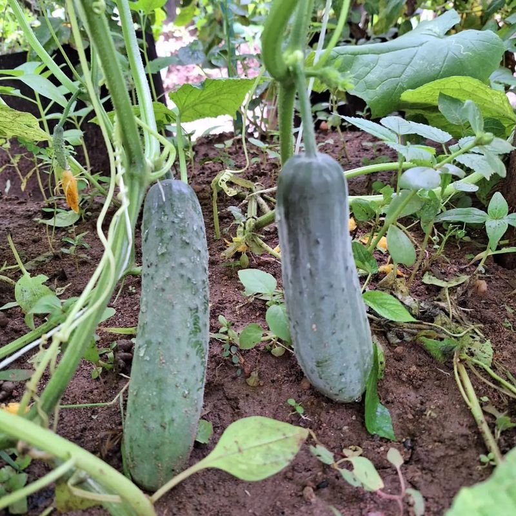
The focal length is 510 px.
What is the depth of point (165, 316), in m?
0.332
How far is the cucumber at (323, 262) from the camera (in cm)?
31.6
